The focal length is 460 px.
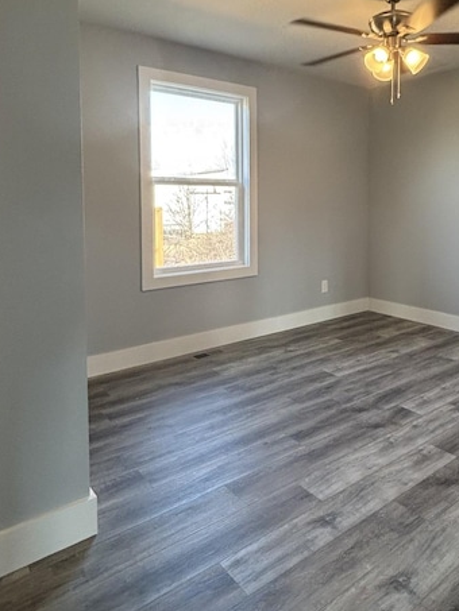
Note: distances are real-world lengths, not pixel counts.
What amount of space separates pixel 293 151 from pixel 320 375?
2138 mm

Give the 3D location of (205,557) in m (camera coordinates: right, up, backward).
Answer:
(-0.06, -0.86, -1.86)

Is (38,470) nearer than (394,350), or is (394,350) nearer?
(38,470)

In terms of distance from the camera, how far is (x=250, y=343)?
4219mm

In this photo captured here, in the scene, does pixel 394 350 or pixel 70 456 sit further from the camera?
pixel 394 350

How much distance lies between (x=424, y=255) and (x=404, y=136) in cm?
126

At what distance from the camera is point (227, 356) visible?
3.90 metres

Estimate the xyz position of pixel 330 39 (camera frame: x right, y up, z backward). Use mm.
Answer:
(761, 2039, -3126)

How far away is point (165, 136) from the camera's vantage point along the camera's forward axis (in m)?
3.59

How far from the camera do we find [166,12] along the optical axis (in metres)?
2.82

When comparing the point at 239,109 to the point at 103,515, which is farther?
the point at 239,109

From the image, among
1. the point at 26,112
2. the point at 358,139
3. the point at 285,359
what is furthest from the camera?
the point at 358,139

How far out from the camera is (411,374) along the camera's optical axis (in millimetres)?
3333

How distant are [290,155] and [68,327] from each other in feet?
10.0

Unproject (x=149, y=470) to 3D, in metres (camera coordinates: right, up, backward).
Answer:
(-0.35, -0.74, -2.44)

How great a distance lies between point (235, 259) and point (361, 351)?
1.35m

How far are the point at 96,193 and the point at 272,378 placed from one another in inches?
72.0

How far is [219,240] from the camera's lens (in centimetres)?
406

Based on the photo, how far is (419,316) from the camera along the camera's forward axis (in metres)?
4.64

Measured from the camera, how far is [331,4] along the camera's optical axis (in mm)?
2565

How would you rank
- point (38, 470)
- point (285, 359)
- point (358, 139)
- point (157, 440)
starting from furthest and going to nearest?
point (358, 139)
point (285, 359)
point (157, 440)
point (38, 470)

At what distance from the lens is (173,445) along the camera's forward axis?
2629 mm

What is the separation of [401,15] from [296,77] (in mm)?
1835
